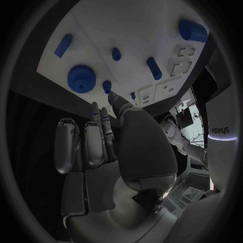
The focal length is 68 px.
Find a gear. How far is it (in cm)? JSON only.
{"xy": [80, 77], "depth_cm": 10.8}
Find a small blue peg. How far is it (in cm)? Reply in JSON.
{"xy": [107, 85], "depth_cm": 15.7}
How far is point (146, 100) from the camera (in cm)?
29.6
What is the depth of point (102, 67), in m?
0.124
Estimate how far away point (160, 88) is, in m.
0.216
